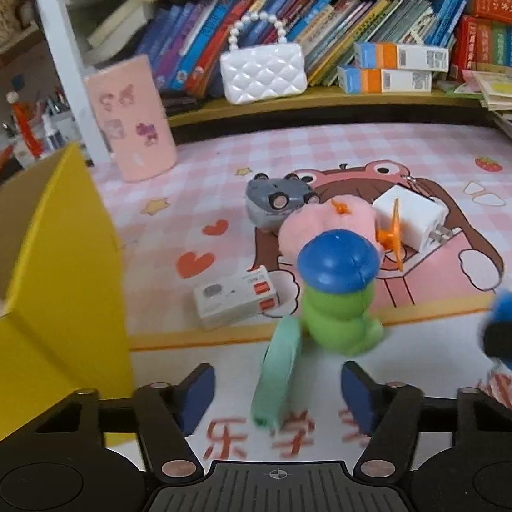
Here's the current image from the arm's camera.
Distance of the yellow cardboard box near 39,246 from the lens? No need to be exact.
Approx. 13 centimeters
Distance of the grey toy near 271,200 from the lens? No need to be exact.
Approx. 25 centimeters
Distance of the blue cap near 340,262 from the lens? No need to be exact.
Approx. 16 centimeters
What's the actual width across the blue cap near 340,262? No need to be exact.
Approx. 4 centimeters
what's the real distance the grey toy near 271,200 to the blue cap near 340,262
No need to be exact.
Approx. 11 centimeters
